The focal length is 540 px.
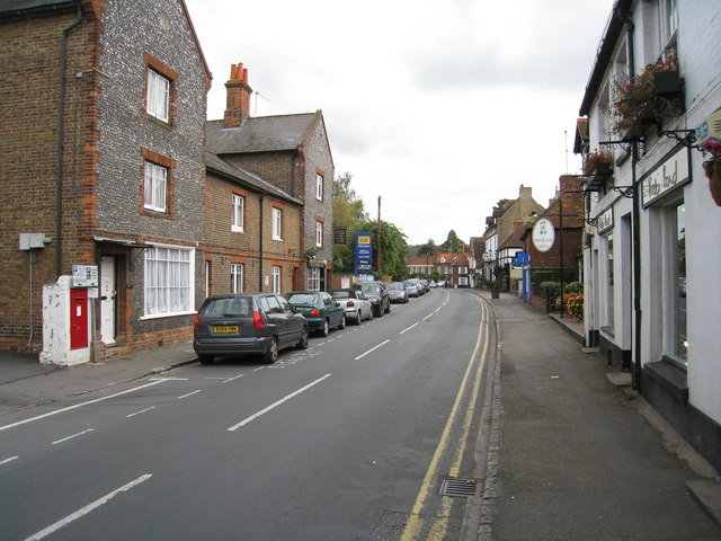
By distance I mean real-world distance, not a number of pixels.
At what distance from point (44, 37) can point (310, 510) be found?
43.7ft

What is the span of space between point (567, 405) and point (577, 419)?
873 mm

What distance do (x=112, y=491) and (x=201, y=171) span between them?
1413 centimetres

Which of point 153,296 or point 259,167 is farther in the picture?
point 259,167

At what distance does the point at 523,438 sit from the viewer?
6.43 metres

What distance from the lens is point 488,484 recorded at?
503cm

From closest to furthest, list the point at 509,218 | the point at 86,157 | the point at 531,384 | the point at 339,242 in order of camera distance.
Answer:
the point at 531,384, the point at 86,157, the point at 339,242, the point at 509,218

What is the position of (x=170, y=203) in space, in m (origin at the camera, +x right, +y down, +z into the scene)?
(-5.57, -1.97, 15.84)

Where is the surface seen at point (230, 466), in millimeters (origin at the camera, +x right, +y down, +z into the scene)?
(-1308, 1965, 5426)

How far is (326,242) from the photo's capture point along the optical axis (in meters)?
32.3

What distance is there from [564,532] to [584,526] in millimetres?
191

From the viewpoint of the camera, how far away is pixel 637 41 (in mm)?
8320

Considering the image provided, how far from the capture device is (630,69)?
858 centimetres

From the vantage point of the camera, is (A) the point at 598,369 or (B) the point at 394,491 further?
(A) the point at 598,369

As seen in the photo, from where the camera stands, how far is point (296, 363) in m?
12.7

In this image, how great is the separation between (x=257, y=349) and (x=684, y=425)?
28.4 ft

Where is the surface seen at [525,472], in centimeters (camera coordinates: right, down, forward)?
(161, 198, 527)

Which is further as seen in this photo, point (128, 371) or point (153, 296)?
point (153, 296)

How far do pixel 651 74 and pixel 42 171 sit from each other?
12639mm

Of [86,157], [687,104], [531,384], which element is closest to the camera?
[687,104]

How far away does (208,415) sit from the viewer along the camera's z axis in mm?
7578

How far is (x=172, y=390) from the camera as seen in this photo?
953cm

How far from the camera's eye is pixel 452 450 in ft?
20.2
